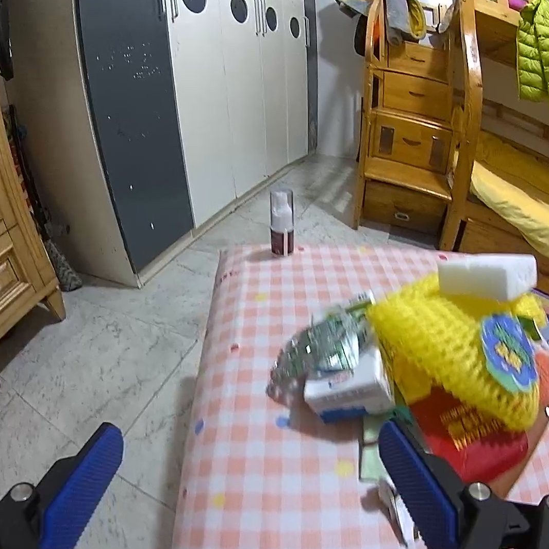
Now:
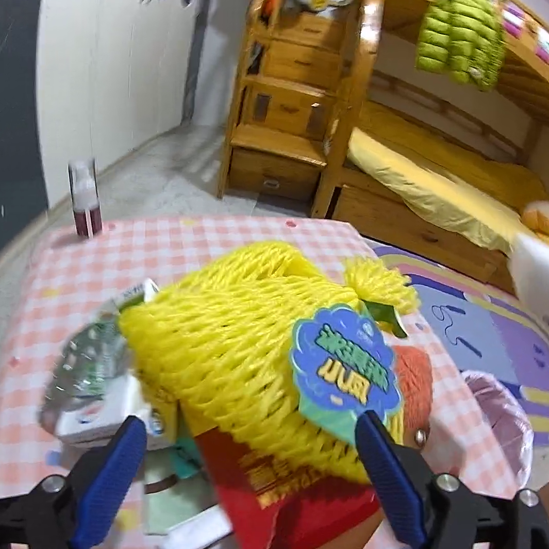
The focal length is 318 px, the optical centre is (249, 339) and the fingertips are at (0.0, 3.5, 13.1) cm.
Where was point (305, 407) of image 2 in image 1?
[490, 368]
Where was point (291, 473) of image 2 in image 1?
[474, 426]
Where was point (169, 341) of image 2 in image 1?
[409, 324]
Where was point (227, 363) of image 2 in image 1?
[446, 340]
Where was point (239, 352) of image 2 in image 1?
[452, 334]
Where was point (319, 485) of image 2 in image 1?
[491, 435]
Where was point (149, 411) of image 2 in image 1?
[386, 377]
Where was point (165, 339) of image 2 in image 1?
[406, 323]
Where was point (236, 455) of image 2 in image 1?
[439, 413]
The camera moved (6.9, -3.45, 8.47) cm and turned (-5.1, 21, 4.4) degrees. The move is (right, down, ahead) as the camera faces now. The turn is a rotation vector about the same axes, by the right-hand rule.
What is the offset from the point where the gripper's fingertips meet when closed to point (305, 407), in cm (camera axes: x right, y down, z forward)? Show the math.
Same point in image 1: (490, 368)
Lens distortion: large, but it has little effect on this depth
Corrected for the turn = (490, 368) rotated by (5.1, -21, -4.4) degrees = (341, 325)
Parallax in y = 325 - 407 = -82 px
Pixels from centre = 325 - 339 = -14 px
Depth = (focal length * move down - pixels from centre * move ahead) / parallax = (318 * (-3.45) - (-14) * 8.47) / (-82) = (-1097.1 - (-118.58)) / (-82) = -978.52 / (-82) = 11.9 cm
Right of the camera = (x - centre x) * depth / focal length = (305 - 249) * 11.9 / 318 = 2.1 cm
Down from the camera = (y - centre y) * depth / focal length = (407 - 339) * 11.9 / 318 = 2.5 cm
Offset = (right, down, depth) - fingertips = (2.1, 2.5, 11.9) - (0.0, 3.5, 13.1) = (2.1, -1.0, -1.2) cm
Would closing now pinch that exact spot? maybe
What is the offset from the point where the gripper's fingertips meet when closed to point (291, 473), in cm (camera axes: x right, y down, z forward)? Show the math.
Same point in image 1: (474, 426)
Lens distortion: large, but it has little effect on this depth
Corrected for the turn = (474, 426) rotated by (5.1, -21, -4.4) degrees = (332, 374)
Parallax in y = 374 - 473 = -99 px
Pixels from centre = 374 - 339 = 35 px
Depth = (focal length * move down - pixels from centre * move ahead) / parallax = (318 * (-3.45) - 35 * 8.47) / (-99) = (-1097.1 - 296.45) / (-99) = -1393.55 / (-99) = 14.1 cm
Right of the camera ~ 2.0 cm
Down from the camera ~ 6.4 cm
Offset = (right, down, depth) - fingertips = (2.0, 6.4, 14.1) - (0.0, 3.5, 13.1) = (2.0, 2.9, 1.0) cm
Would closing now pinch that exact spot? no
